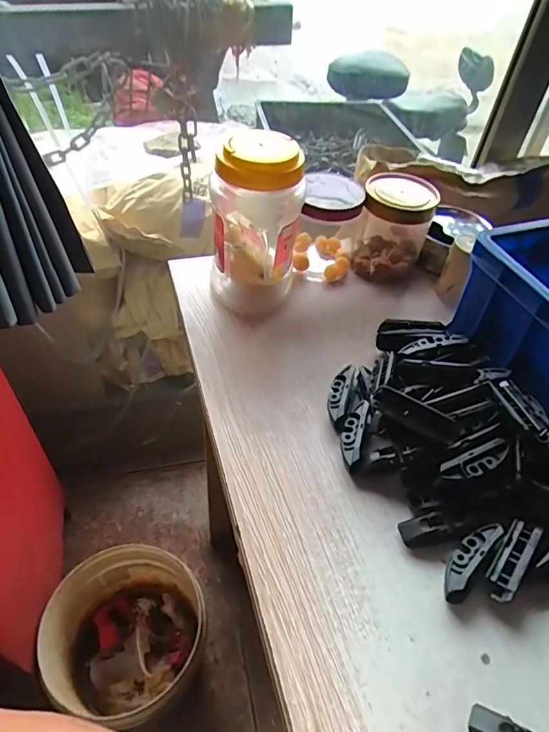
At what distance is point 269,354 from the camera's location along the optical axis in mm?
516

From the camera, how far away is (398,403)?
0.407m

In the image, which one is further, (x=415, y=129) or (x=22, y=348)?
(x=415, y=129)

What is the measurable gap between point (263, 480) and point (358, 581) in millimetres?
108

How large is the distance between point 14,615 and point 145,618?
1.013 feet

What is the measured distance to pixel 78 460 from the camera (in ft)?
3.906

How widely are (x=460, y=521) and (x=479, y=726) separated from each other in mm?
128

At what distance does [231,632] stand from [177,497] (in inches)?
13.27

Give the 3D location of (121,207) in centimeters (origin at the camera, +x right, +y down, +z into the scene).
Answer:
(-33.1, -34.2, 102.6)

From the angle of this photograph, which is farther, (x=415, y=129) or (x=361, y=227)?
(x=415, y=129)

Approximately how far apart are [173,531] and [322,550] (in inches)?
33.73

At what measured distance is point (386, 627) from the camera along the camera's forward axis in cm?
33.1

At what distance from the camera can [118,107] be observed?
129.4 centimetres

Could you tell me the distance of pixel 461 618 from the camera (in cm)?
33.7

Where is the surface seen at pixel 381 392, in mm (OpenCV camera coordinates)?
(91, 23, 404)

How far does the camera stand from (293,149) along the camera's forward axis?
45.5 cm

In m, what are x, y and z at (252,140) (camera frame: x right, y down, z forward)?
(-0.020, -0.213, 0.447)

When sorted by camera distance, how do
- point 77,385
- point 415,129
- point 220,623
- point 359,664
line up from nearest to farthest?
point 359,664, point 220,623, point 77,385, point 415,129

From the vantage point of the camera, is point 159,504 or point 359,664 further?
point 159,504

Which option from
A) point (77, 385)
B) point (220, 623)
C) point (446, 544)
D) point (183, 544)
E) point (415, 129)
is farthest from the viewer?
point (415, 129)

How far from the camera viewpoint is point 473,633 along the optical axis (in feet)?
1.089

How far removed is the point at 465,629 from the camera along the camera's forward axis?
13.11 inches

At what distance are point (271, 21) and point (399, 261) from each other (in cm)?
48.0
